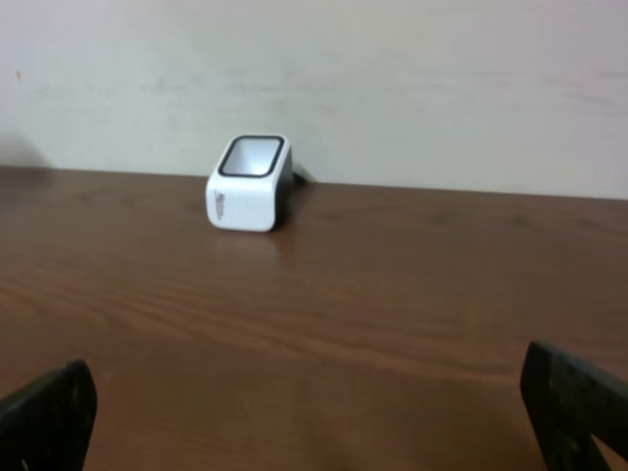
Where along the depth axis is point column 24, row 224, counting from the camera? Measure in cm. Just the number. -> 55.9
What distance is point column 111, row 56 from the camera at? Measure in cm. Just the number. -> 61.9
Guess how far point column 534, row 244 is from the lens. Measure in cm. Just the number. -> 46.8
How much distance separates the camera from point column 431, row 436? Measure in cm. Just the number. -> 27.2
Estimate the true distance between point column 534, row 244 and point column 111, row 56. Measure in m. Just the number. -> 0.627
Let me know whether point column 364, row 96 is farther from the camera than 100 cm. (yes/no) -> No.
